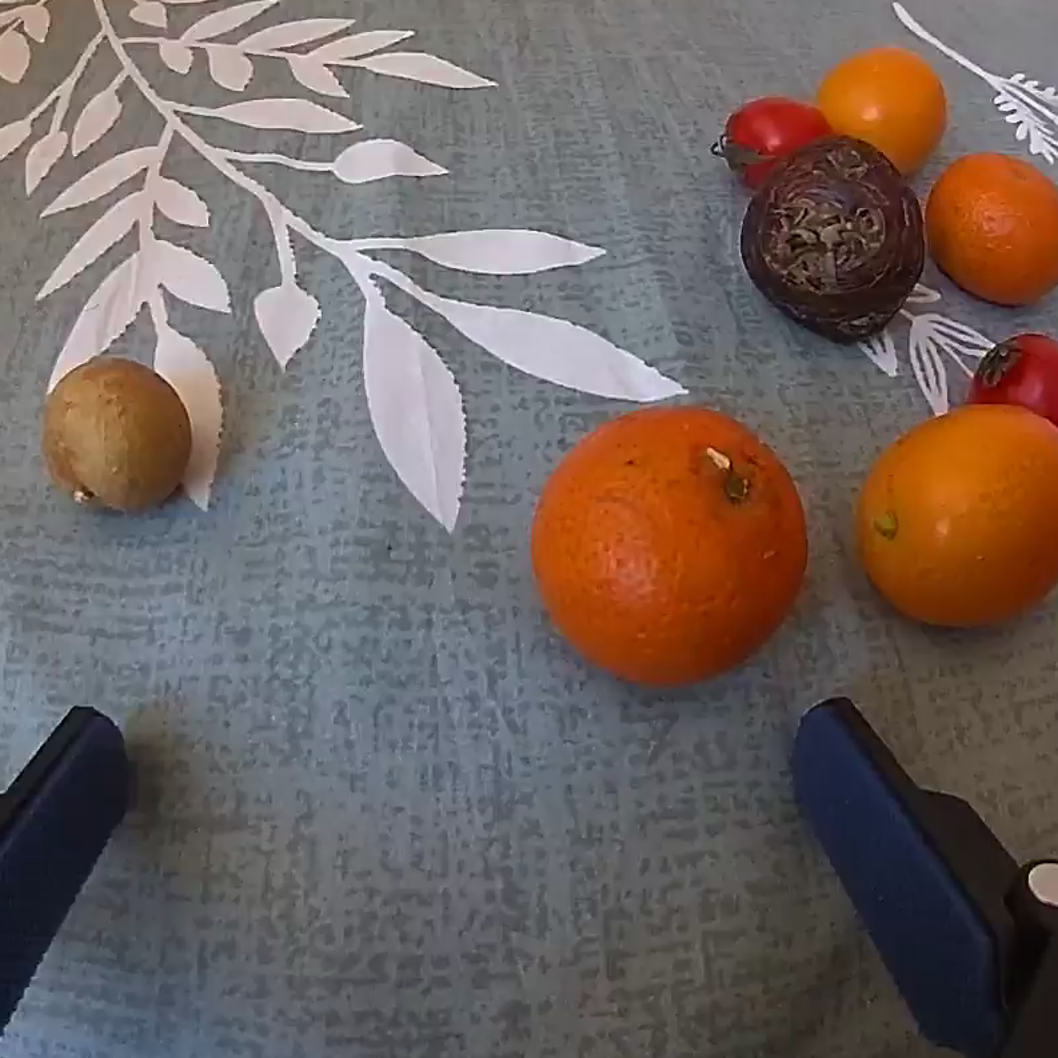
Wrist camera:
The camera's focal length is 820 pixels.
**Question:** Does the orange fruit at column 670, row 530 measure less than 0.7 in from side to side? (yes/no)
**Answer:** no

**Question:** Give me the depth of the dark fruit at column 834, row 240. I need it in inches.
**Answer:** About 5.6 in.

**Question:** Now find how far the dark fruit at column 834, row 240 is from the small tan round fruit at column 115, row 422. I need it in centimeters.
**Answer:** roughly 13.3 cm

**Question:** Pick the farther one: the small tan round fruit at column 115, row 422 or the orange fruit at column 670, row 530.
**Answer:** The small tan round fruit lies farther out.

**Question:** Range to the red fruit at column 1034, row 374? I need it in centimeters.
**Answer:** 12.6 cm, roughly.

